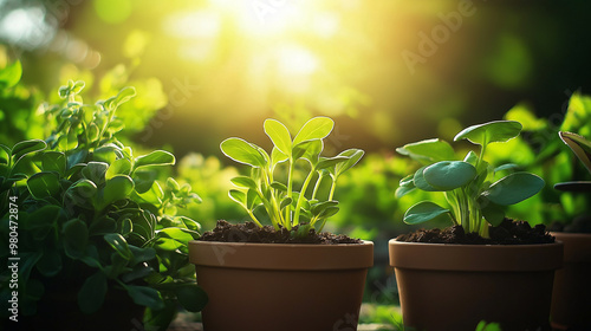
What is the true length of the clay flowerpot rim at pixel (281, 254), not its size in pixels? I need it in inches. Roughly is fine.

Probably 5 in.

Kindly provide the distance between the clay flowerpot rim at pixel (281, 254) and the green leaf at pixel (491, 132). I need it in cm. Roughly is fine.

They're about 20 cm apart.

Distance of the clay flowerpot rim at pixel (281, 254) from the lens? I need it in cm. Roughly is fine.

It's roughly 58 cm from the lens.

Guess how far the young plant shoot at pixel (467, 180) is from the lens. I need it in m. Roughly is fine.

0.57 m or so.

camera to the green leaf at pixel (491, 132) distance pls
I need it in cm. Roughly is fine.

Roughly 62 cm from the viewpoint.

